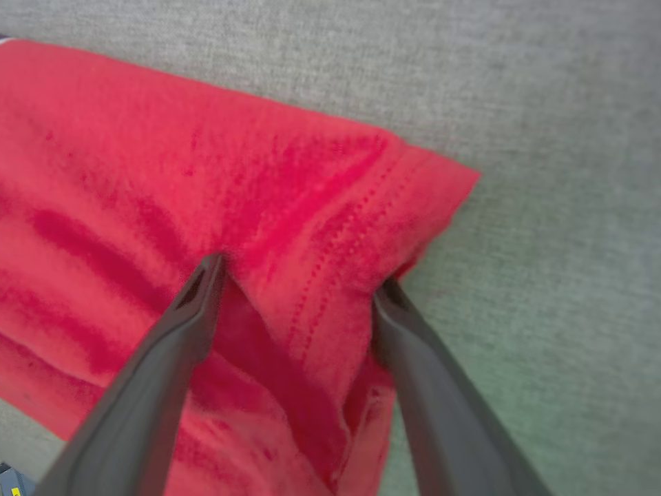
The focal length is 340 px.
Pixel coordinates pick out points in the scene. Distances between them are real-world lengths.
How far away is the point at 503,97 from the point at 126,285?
0.127m

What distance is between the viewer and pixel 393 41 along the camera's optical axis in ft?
0.292

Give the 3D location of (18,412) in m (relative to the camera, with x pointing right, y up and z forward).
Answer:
(-0.156, -0.083, 0.145)

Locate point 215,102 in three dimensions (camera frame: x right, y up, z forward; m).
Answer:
(-0.034, 0.044, 0.096)

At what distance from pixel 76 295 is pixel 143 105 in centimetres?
7.5

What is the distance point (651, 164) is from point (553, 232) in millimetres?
26

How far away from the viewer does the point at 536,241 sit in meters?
0.090

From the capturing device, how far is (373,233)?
0.091 metres

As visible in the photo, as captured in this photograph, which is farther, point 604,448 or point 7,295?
point 7,295

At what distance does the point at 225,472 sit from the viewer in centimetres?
11.5

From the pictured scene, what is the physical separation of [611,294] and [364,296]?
6.0cm

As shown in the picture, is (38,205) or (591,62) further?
(38,205)

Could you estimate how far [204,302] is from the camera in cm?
8.3

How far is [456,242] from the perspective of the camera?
9.3 centimetres

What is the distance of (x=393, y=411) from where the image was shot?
10.4 centimetres

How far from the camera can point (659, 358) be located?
90 millimetres

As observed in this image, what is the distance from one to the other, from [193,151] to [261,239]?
0.034 meters

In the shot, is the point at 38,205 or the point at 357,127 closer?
the point at 357,127

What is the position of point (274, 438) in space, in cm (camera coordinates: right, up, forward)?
(-1.8, -6.2, 10.9)

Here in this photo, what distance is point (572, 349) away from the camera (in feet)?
0.303

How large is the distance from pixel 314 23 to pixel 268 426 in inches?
4.84
